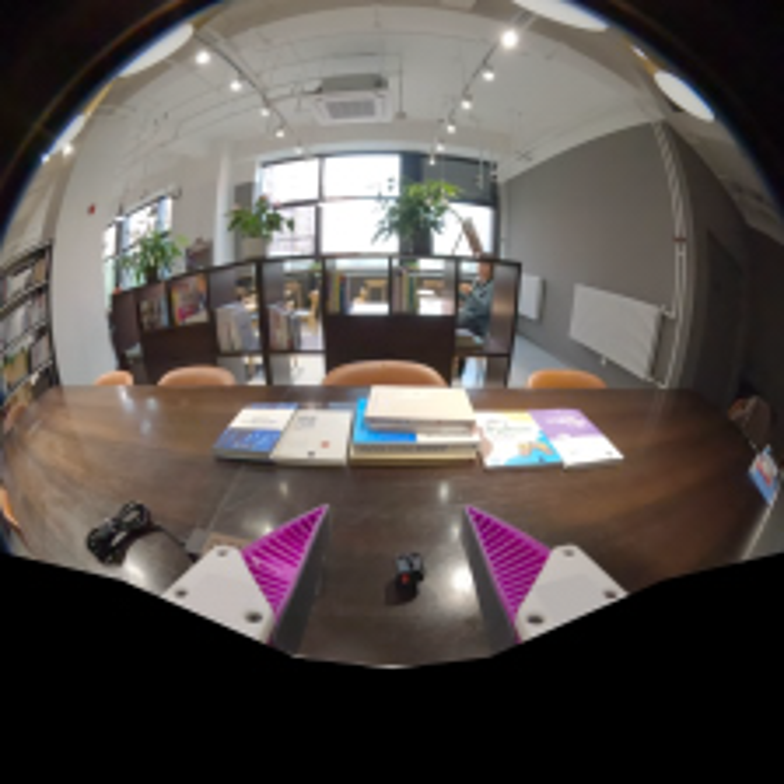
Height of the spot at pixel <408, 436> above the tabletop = 0.051 m
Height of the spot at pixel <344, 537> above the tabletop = 0.000 m
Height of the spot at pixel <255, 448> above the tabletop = 0.032 m
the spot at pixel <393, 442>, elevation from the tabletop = 0.049 m
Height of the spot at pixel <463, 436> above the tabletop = 0.053 m
